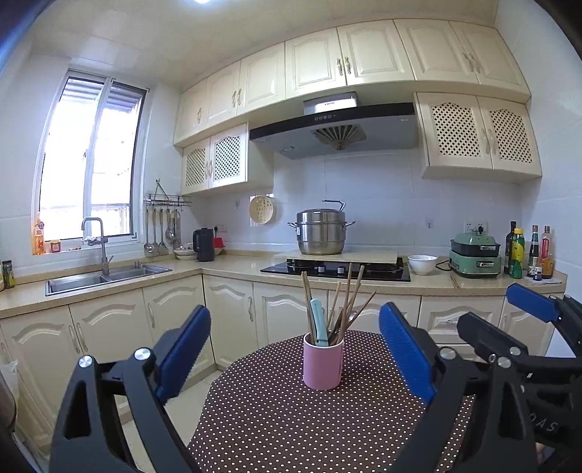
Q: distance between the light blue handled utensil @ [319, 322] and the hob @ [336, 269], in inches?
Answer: 27.6
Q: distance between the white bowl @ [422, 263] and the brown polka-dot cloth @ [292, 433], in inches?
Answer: 38.4
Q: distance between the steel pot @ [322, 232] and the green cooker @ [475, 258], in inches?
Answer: 31.3
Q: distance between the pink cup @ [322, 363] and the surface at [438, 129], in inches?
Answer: 49.6
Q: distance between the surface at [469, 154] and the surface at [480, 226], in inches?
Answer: 19.7
